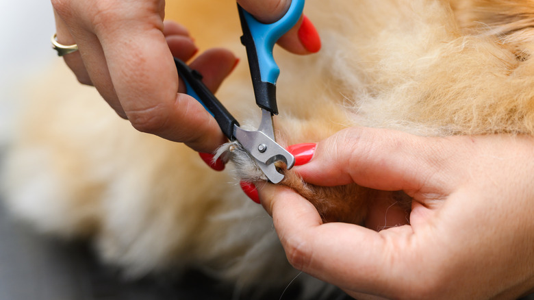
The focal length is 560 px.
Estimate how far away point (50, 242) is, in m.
0.30
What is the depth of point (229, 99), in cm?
29.0
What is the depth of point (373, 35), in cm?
25.9
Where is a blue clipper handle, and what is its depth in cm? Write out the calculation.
Location: (206, 98)
Edge pixels: (174, 57), (235, 138)
Size in pixels = √((235 − 174)² + (138 − 57)²) = 101 px
True size ≈ 4.1 cm
Depth = focal length × true size / size in pixels = 560 × 4.1 / 101 = 22.7 cm
